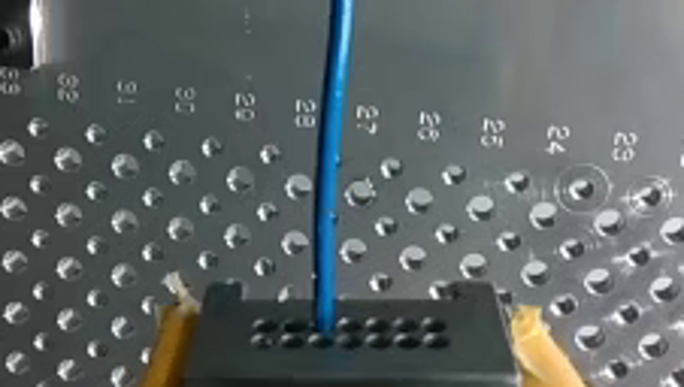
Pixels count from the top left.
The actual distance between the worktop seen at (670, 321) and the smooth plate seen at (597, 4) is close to 105mm.
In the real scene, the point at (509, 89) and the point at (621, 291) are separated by 76mm, point to point.
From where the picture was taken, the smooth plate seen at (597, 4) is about 271mm away.
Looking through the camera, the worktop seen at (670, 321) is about 295mm away.
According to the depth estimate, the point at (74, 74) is 301mm from the camera.
